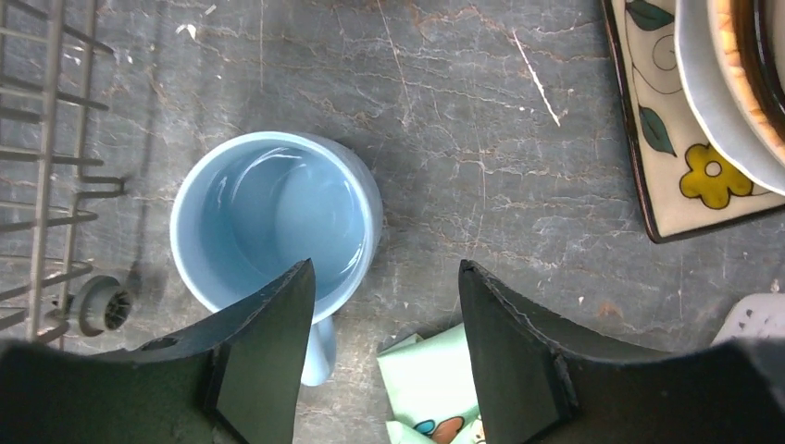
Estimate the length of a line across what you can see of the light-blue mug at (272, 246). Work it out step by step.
Physical size ≈ 8.8 cm
Edge pixels: (172, 211), (362, 278)
Apparent size = √((362 - 172)² + (278 - 211)²) = 201 px
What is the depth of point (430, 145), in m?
0.26
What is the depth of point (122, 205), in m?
0.26
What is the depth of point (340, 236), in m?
0.26
